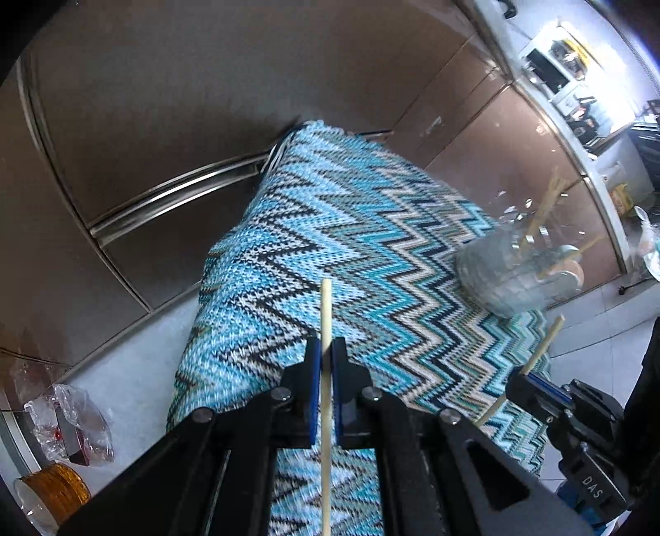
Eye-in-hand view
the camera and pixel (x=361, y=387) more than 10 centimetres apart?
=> Nope
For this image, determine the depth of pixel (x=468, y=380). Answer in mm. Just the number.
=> 240
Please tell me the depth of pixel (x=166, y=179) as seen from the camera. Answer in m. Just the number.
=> 0.218
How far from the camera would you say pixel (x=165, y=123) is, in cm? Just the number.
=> 15.6
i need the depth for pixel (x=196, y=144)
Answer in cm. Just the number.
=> 20.7
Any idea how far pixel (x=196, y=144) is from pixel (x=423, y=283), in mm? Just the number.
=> 283
